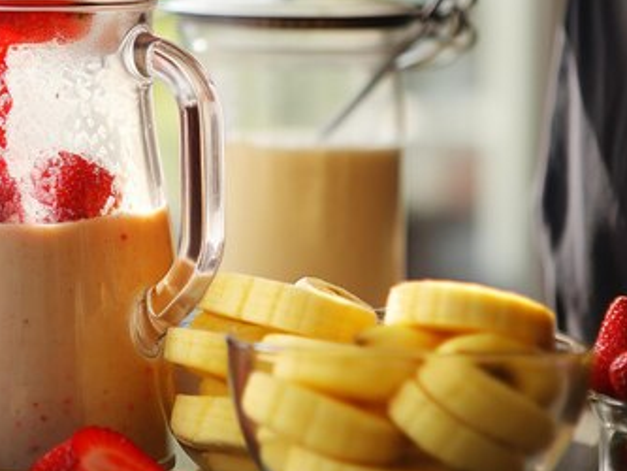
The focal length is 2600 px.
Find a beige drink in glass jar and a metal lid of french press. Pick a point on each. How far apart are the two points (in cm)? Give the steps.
Beige drink in glass jar: pixel (317, 119), depth: about 135.1 cm
Metal lid of french press: pixel (298, 4), depth: about 130.8 cm
Difference across the image: about 5.8 cm
Depth difference = 135.1 - 130.8 = 4.3 cm
Total distance = sqrt(difference across the image^2 + depth difference^2) = sqrt(5.8^2 + 4.3^2) = 7.2 cm
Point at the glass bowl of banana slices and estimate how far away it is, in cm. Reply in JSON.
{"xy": [411, 407], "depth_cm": 89.1}
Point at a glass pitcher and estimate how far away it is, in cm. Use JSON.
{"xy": [34, 194], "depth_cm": 99.4}
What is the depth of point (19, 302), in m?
0.988
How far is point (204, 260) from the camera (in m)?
0.998
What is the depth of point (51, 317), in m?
0.991
